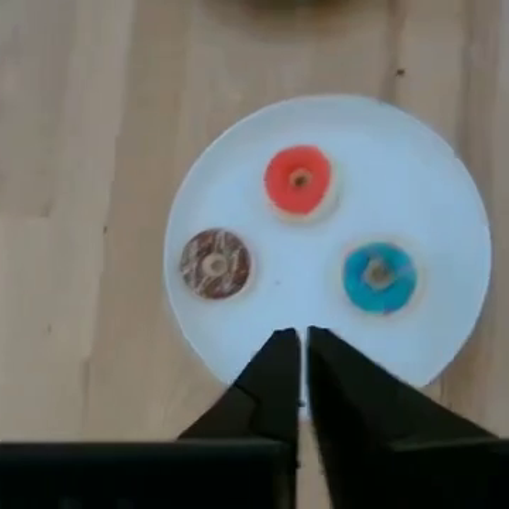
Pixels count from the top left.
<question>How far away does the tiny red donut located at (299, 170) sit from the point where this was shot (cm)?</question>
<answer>I'd say 29.1 cm.</answer>
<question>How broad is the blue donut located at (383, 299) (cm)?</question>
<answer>Looks like 4.4 cm.</answer>
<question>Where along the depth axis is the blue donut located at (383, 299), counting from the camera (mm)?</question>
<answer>Depth: 278 mm.</answer>
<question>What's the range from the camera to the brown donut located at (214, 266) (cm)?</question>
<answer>Depth: 29.7 cm.</answer>
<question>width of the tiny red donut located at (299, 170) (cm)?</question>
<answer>It measures about 4.1 cm.</answer>
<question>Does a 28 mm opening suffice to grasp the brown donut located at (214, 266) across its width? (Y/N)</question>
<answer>N</answer>
